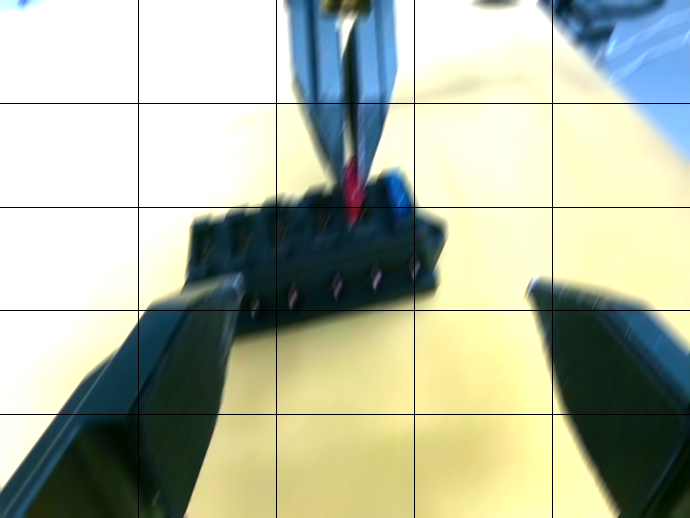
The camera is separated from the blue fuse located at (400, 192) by 14.9 centimetres.
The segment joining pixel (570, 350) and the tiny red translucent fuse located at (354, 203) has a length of 8.7 centimetres.
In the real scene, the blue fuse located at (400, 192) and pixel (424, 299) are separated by 4.2 centimetres, point to point.
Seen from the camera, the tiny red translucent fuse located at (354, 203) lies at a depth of 15.1 centimetres.
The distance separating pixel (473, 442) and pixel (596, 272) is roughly 7.9 centimetres.
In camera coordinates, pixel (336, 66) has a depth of 13.5 centimetres.
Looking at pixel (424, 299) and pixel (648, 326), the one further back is pixel (424, 299).
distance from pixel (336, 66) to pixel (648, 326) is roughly 11.1 centimetres
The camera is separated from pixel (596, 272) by 15.5 centimetres.
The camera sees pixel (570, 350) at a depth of 8.5 centimetres.
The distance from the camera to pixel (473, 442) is 12.7 centimetres.
